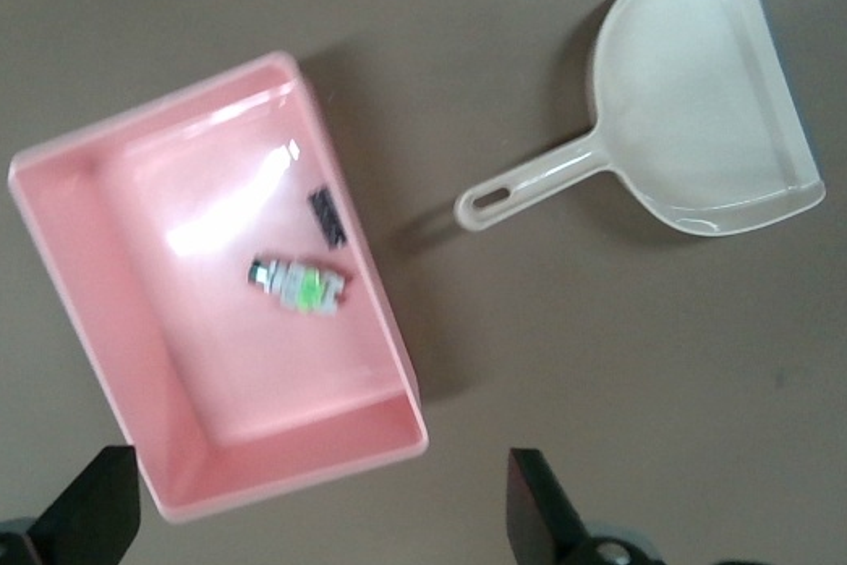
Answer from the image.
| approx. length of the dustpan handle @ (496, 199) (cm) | 12.7 |
